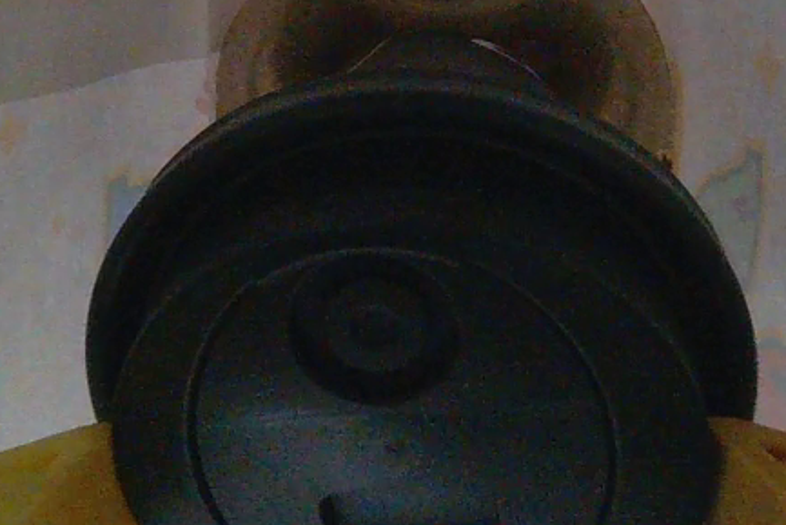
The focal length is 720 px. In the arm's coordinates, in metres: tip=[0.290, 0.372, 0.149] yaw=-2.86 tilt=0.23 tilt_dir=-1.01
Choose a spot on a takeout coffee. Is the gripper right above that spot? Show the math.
Takeout coffee: pixel (423, 356)
Where the gripper would land: (407, 464)
Offset right in the picture ≈ 0.003 m
Offset up in the picture ≈ 0.020 m
Picture right, in the arm's axes = (cos(yaw), sin(yaw)) = (cos(-2.86), sin(-2.86)) = (-0.961, -0.278)
Picture up, in the arm's axes = (-sin(yaw), cos(yaw)) = (0.278, -0.961)
Move = offset right · picture right + offset up · picture up = 0.003 · (-0.961, -0.278) + 0.020 · (0.278, -0.961) = (0.003, -0.020) m
Target = tip + move = (0.290, 0.372) + (0.003, -0.020) = (0.293, 0.352) m
Length of the move = √(0.003² + (-0.020)²) = 0.02022 m
Lined up (within 0.02 m)? 0.02022 ≥ 0.02, so no
